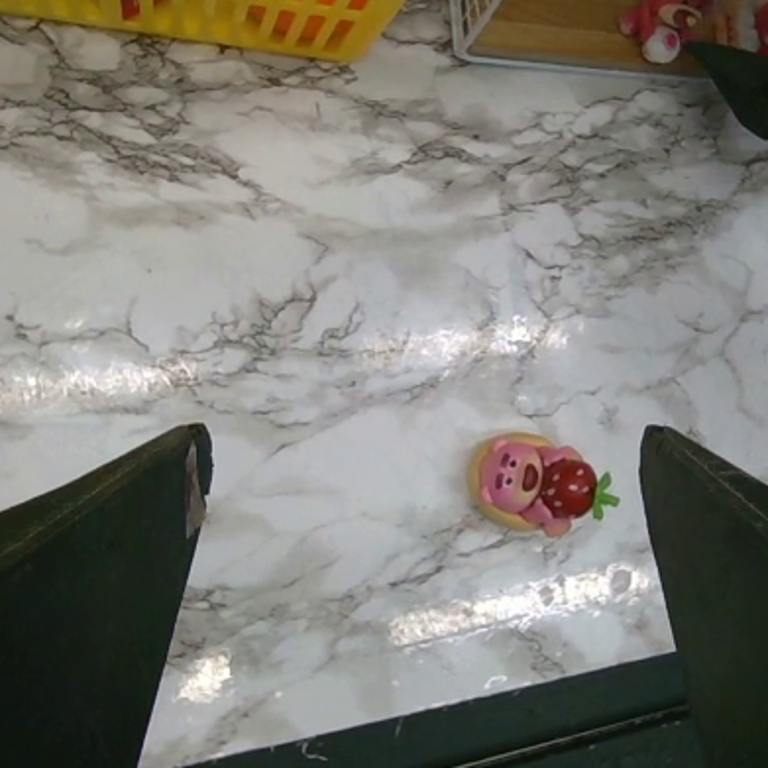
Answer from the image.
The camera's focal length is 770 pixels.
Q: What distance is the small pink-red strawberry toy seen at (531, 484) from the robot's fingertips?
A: 0.26 m
